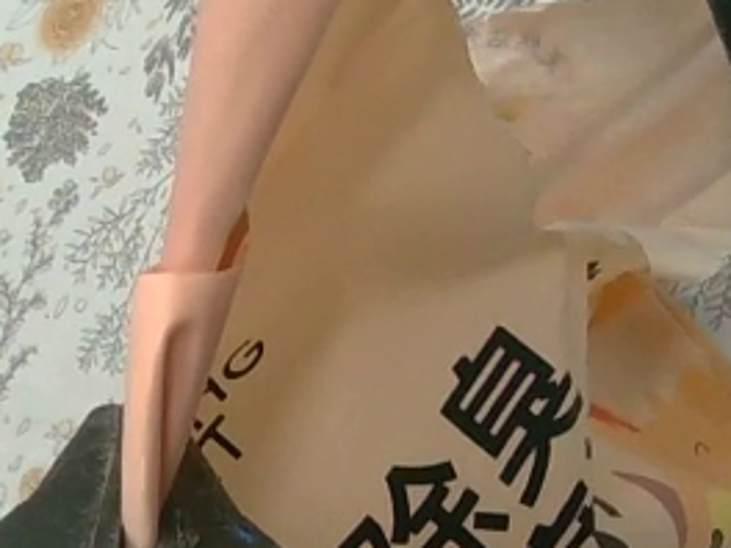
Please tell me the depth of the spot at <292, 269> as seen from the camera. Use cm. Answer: Approximately 15.7 cm
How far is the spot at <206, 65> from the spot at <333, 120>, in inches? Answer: Approximately 2.3 in
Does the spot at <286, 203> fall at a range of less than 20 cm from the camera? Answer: Yes
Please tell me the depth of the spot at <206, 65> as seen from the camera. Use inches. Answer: Approximately 4.1 in
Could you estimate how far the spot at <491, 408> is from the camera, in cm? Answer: Approximately 17.8 cm
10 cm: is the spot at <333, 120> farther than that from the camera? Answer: Yes
